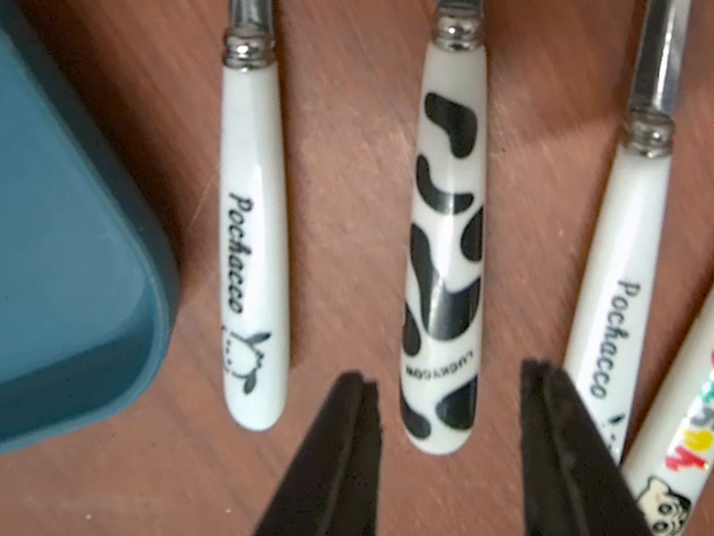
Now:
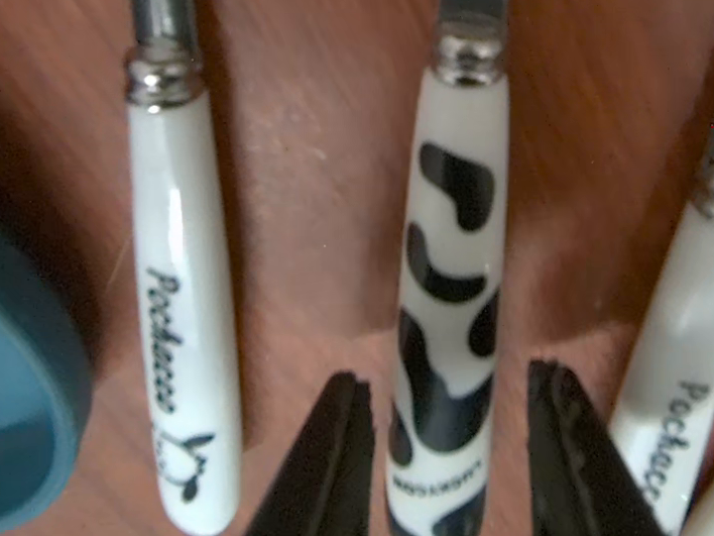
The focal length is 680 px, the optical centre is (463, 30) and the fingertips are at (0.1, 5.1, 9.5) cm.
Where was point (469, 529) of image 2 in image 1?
[466, 412]
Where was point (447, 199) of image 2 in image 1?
[444, 133]
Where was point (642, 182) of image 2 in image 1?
[587, 130]
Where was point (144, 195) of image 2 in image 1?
[230, 134]
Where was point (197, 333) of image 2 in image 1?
[261, 246]
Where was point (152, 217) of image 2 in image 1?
[235, 151]
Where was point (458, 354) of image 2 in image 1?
[453, 256]
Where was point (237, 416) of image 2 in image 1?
[287, 321]
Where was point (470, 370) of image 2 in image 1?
[463, 269]
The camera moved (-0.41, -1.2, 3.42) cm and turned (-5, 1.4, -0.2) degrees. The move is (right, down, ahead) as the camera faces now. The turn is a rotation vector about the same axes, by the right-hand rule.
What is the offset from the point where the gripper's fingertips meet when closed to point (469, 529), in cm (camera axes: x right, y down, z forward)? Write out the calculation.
In image 1: (466, 412)
Lens distortion: small
Without the rotation = (466, 412) rotated by (5, -1.4, 0.2) degrees = (448, 337)
Parallax in y = 337 - 529 = -192 px
Pixels from centre = 337 - 30 = 307 px
Depth = (focal length * move down - pixels from centre * move ahead) / parallax = (680 * (-1.2) - 307 * 3.42) / (-192) = (-816 - 1049.94) / (-192) = -1865.94 / (-192) = 9.7 cm
Right of the camera ~ 0.1 cm
Down from the camera ~ 6.7 cm
From the fingertips = (right, down, depth) - fingertips = (0.1, 6.7, 9.7) - (0.1, 5.1, 9.5) = (0.0, 1.6, 0.2) cm
Between the fingers? maybe
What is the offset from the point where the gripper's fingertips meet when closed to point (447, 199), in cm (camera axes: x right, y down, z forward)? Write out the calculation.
In image 1: (444, 133)
Lens distortion: small
Without the rotation = (444, 133) rotated by (5, -1.4, 0.2) degrees = (427, 73)
Parallax in y = 73 - 199 = -126 px
Pixels from centre = 73 - 30 = 43 px
Depth = (focal length * move down - pixels from centre * move ahead) / parallax = (680 * (-1.2) - 43 * 3.42) / (-126) = (-816 - 147.06) / (-126) = -963.06 / (-126) = 7.6 cm
Right of the camera = (x - centre x) * depth / focal length = (447 - 463) * 7.6 / 680 = -0.2 cm
Down from the camera = (y - centre y) * depth / focal length = (199 - 30) * 7.6 / 680 = 1.9 cm
From the fingertips = (right, down, depth) - fingertips = (-0.2, 1.9, 7.6) - (0.1, 5.1, 9.5) = (-0.3, -3.2, -1.9) cm
Between the fingers? no
